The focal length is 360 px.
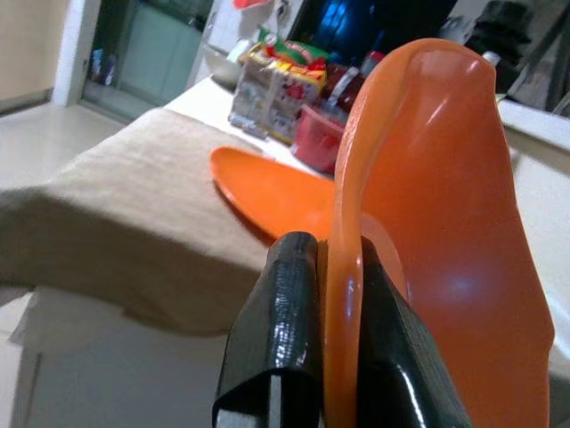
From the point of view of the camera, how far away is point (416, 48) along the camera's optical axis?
0.110 m

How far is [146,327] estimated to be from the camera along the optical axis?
35.5 centimetres

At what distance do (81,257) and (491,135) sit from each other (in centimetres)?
29.3

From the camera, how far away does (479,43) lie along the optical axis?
1.003m

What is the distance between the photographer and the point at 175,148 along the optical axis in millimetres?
435

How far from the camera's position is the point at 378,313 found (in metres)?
0.062

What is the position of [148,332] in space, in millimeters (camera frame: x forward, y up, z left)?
(357, -118, 138)

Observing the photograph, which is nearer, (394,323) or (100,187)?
(394,323)

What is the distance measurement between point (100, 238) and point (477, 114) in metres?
0.266

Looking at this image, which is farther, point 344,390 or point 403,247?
point 403,247

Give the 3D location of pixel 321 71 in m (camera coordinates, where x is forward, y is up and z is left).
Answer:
(0.683, 0.269, -0.066)

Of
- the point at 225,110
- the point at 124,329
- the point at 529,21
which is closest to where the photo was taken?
the point at 124,329

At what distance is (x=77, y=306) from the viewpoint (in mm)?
310

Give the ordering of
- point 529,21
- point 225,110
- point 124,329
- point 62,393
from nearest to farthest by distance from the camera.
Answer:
point 124,329 → point 62,393 → point 225,110 → point 529,21

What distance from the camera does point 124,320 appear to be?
1.152 ft

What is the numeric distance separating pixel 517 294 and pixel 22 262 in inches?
13.53

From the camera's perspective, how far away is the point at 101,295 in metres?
0.306

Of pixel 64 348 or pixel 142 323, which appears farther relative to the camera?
pixel 64 348

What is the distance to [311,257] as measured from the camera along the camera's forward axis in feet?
0.266

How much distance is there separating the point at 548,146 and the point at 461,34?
395mm

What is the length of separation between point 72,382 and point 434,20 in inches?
36.60

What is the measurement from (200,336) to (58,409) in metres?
0.241

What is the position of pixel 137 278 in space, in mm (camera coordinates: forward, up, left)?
(298, -54, 124)
